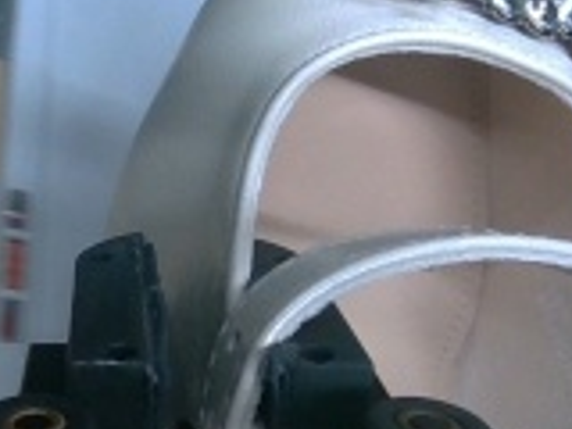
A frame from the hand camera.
Kindly provide the distance between point (41,33) and the shoe at (409,173). I need it in mm. Reply in plain English. The segment joining point (41,33) and the shoe at (409,173) has a length of 95 millimeters.
Kindly provide the distance between point (380,130) and point (513,366). I need it in mm. Reply in plain English. The segment joining point (380,130) and point (513,366) has a length of 53 millimeters.
Kindly provide the distance between point (155,87) and the stand at (73,80). I need it in mm. Reply in plain English. The segment joining point (155,87) and the stand at (73,80) has a length of 23 millimeters.
Kindly provide the distance between point (51,241) and point (462,187). I need it in mm. Reply in plain English. The segment joining point (51,241) and point (462,187) has a length of 90 millimeters.
camera to point (513,366) distance pls
I need it in mm. Reply in plain English. The camera sees point (513,366) at a depth of 158 millimeters.
